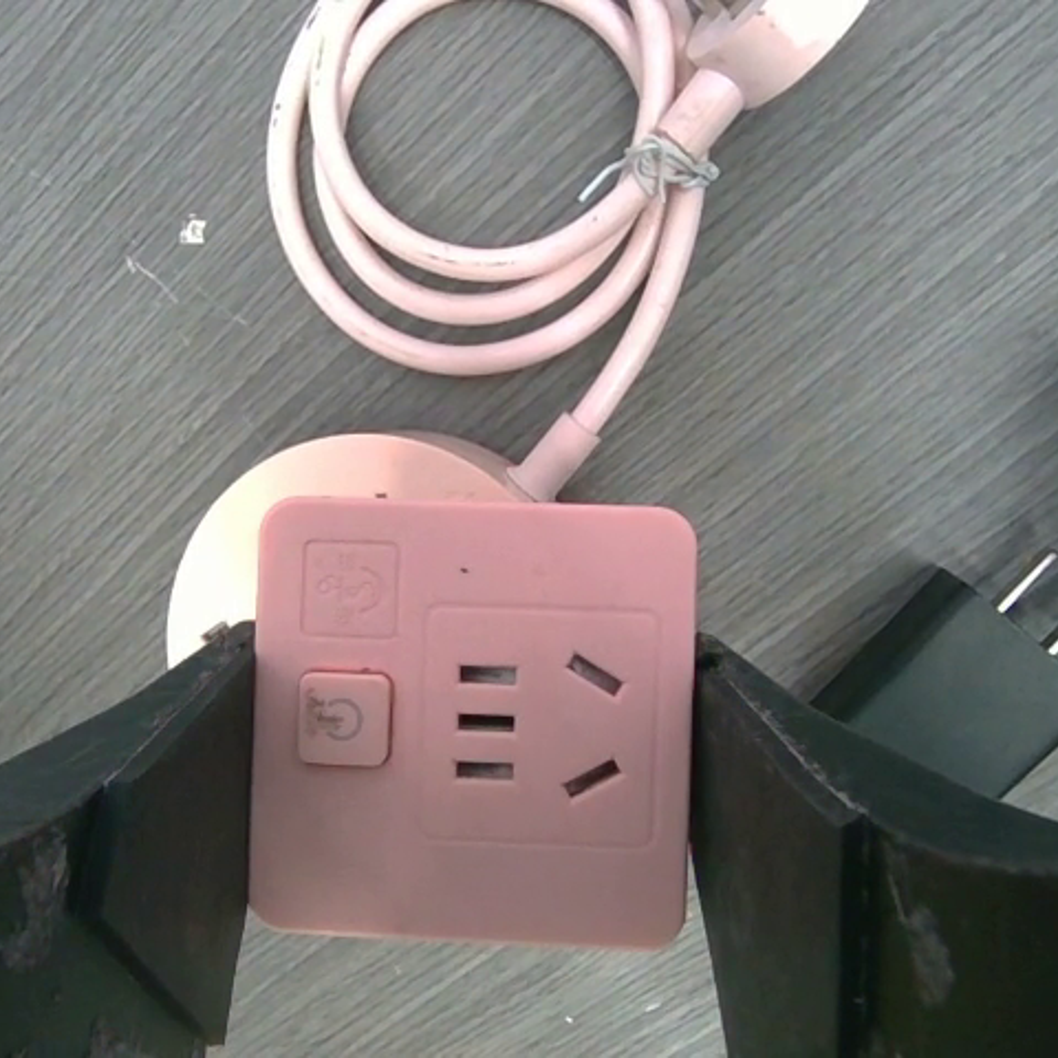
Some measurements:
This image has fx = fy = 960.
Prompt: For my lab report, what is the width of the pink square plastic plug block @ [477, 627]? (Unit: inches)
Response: 2.2 in

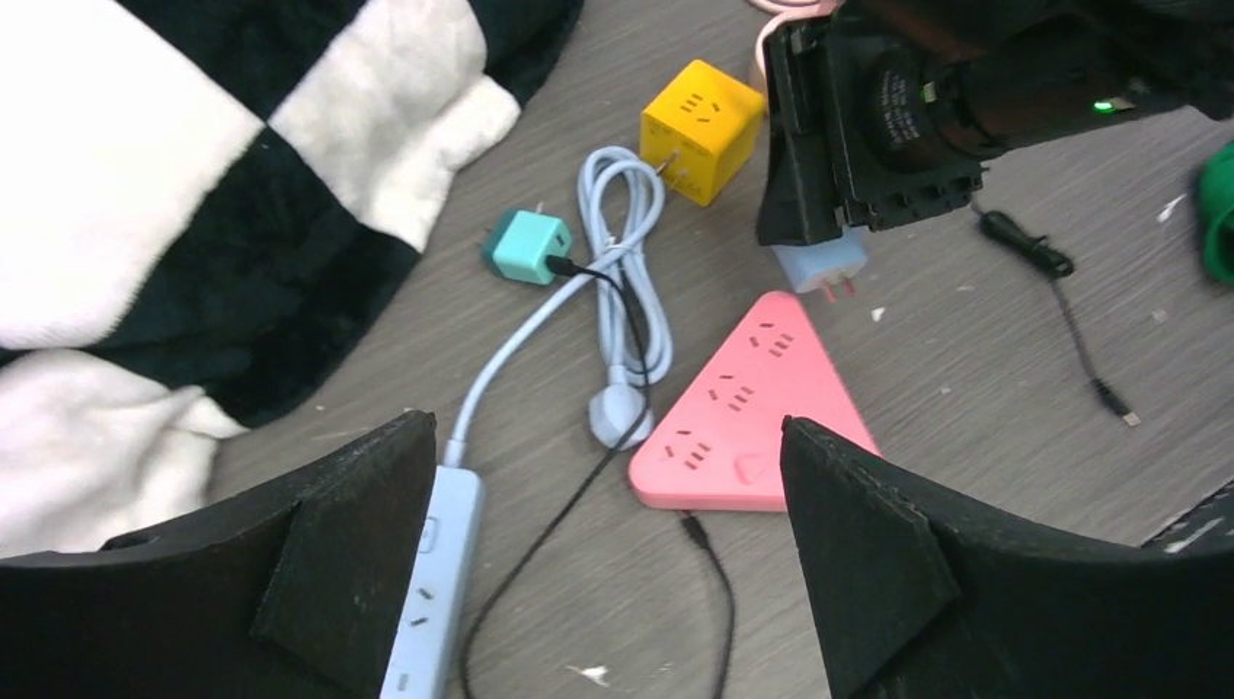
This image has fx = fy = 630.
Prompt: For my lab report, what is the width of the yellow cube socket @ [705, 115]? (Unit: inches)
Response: 2.9 in

